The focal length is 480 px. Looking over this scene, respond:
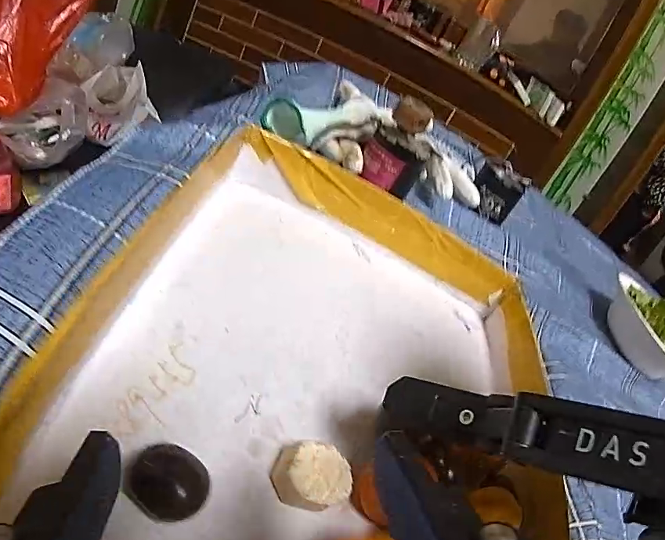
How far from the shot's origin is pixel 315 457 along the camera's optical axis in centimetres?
17.6

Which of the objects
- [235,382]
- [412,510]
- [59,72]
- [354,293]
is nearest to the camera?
[412,510]

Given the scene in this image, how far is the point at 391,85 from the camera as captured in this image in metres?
1.220

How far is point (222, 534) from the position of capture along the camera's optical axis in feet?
0.488

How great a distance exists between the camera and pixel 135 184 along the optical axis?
259mm

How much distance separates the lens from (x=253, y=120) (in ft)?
1.377

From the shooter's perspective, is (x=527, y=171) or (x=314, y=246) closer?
(x=314, y=246)

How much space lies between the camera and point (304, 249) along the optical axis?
307 mm

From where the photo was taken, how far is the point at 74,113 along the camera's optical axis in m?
0.698

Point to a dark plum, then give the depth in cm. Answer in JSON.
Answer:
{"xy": [170, 481], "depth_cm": 13.5}

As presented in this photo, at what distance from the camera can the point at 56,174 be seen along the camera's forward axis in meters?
0.675

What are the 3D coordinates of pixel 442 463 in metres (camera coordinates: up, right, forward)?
(-0.088, 0.054, 0.207)

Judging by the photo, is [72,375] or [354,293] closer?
[72,375]

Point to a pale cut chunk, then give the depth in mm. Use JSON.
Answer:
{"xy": [311, 476], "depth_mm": 171}

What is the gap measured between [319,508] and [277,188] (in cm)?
22.0

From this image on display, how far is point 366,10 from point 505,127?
0.479 metres

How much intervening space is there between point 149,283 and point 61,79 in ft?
2.569

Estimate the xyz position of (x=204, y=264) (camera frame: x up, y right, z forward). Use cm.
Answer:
(0.3, -6.7, 24.9)

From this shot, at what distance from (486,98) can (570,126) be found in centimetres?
26.4
